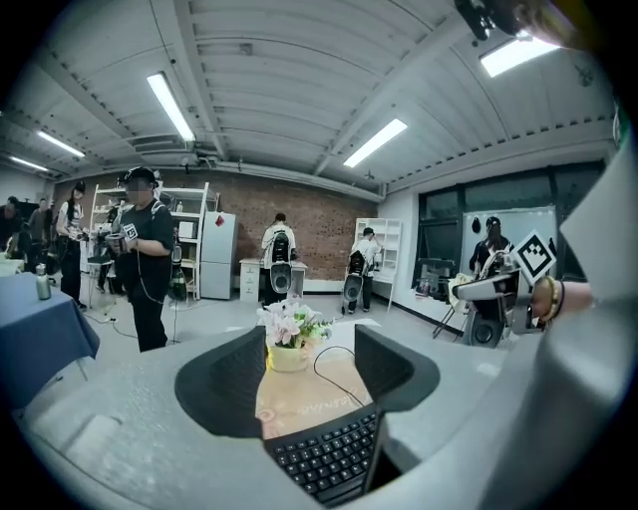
Comparing how far the spot at pixel (356, 203) and the spot at pixel (198, 165) are from the camera, the farther is the spot at pixel (356, 203).
In this image, the depth of the spot at pixel (346, 222) is roughly 3.7 meters.
The camera is separated from the spot at pixel (208, 142) by 2.1 meters.
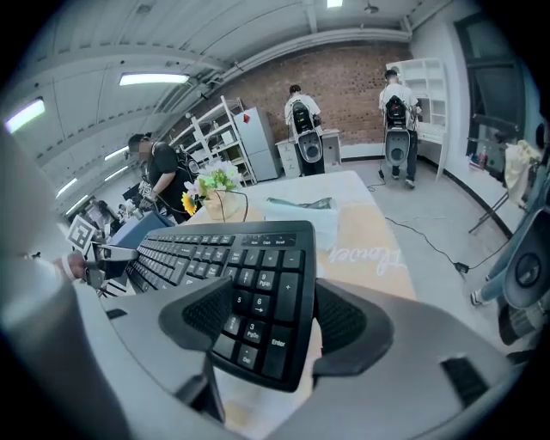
Comparing how far the spot at pixel (342, 139) and the spot at pixel (192, 113) are from the camera, the farther is the spot at pixel (192, 113).
In this image, the depth of the spot at pixel (302, 217) is roughly 0.2 meters.
The camera is separated from the spot at pixel (342, 164) by 2.5 meters.
